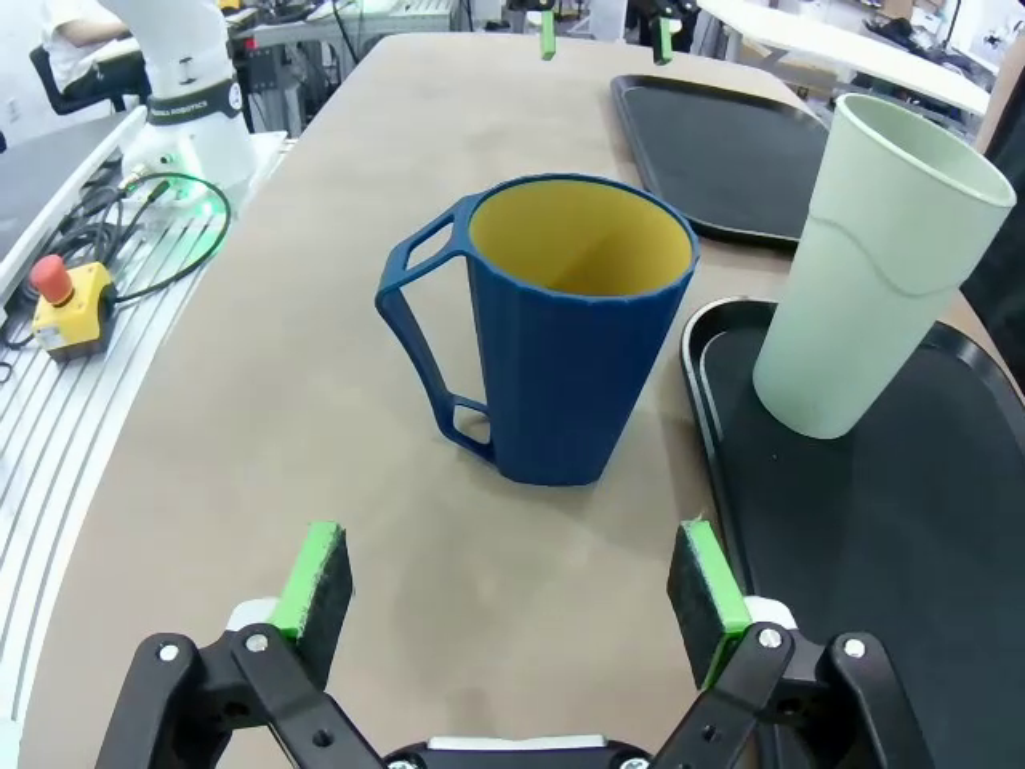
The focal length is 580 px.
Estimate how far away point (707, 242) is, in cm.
39.3
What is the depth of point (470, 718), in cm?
19.0
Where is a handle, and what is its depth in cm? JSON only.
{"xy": [389, 300], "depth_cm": 19.6}
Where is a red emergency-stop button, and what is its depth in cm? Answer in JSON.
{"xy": [52, 279], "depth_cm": 41.3}
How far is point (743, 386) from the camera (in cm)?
30.0
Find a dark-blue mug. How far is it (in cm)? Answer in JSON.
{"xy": [582, 263], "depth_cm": 23.3}
